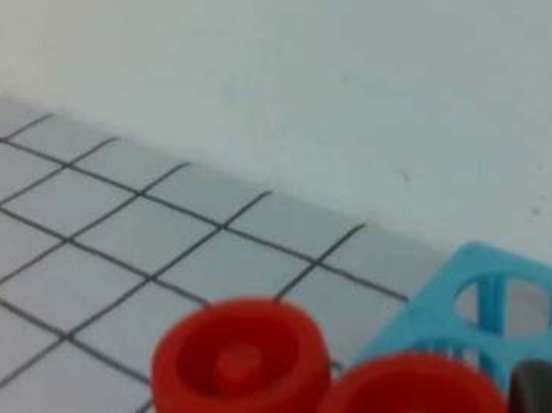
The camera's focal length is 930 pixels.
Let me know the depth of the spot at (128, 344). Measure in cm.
roughly 31.1 cm
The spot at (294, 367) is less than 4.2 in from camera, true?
no
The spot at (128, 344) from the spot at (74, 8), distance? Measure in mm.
roughly 165 mm
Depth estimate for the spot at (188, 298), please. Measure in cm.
roughly 32.8 cm
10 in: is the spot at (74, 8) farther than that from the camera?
yes
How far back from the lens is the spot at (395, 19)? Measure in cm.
roughly 30.0 cm
